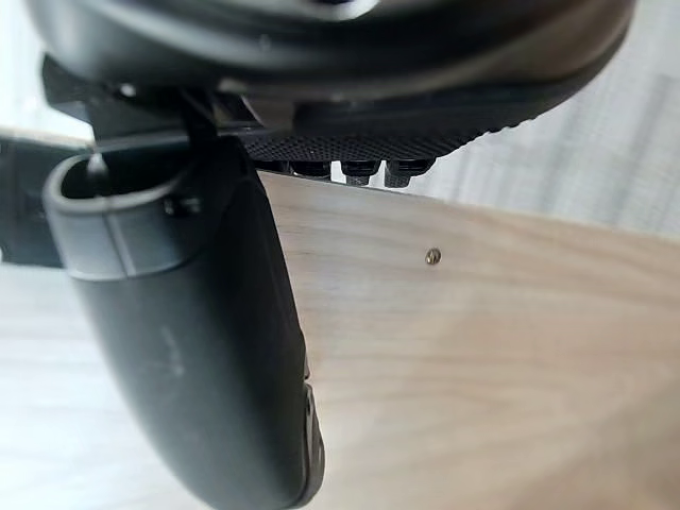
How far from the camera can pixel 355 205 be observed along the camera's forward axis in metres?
0.166

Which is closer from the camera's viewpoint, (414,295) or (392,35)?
(392,35)

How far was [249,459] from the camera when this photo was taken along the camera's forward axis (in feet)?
0.212

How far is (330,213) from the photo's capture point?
161 mm

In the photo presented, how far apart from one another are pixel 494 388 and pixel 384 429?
0.087 meters

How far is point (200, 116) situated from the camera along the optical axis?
0.053 meters

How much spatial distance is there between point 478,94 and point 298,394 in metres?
0.070

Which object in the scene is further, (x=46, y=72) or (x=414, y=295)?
(x=414, y=295)

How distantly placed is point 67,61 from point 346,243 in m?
0.130

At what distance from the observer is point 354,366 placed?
0.182 metres

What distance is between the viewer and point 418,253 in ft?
0.605

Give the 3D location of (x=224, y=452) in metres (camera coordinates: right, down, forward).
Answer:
(-0.023, 0.037, 0.061)

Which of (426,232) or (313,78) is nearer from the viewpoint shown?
(313,78)

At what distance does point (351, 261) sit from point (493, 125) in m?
0.113

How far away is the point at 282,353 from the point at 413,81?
0.179 ft

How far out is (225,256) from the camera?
0.166 ft

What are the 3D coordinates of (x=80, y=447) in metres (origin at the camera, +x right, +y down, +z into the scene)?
(-0.118, 0.084, 0.141)

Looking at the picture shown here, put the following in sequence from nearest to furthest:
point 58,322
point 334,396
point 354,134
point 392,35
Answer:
1. point 392,35
2. point 354,134
3. point 58,322
4. point 334,396

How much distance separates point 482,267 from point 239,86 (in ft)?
0.618

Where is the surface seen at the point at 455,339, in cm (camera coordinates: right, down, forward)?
(7.0, 5.2, 20.5)

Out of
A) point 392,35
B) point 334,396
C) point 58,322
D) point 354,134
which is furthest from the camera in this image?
point 334,396

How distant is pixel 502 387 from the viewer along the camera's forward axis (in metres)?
0.228

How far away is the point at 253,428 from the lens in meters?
0.062
